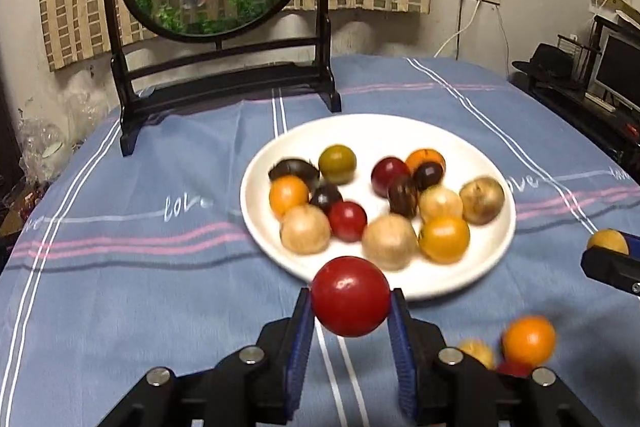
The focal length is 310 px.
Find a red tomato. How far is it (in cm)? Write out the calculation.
Pixel: (350, 292)
Opposite edges: (311, 296), (389, 296)
Size in the image = 389 − 311 = 78 px
Real size ≈ 2.8 cm
Distance from the camera = focal length × real size / size in the image = 310 × 2.8 / 78 = 11.1 cm
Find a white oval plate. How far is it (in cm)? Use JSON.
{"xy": [373, 135], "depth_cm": 36.9}
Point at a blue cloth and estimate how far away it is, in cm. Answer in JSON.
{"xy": [152, 271], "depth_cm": 23.1}
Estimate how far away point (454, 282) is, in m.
0.200
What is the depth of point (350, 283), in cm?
10.6
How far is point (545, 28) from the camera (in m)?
1.091
